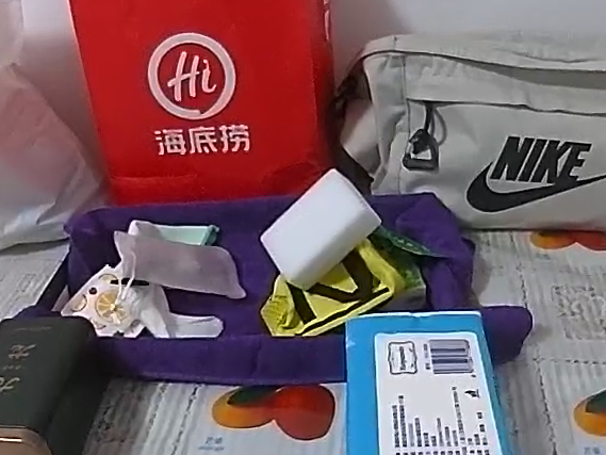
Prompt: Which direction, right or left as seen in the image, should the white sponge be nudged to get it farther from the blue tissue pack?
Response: Left

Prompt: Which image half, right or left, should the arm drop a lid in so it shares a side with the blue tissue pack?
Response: Right

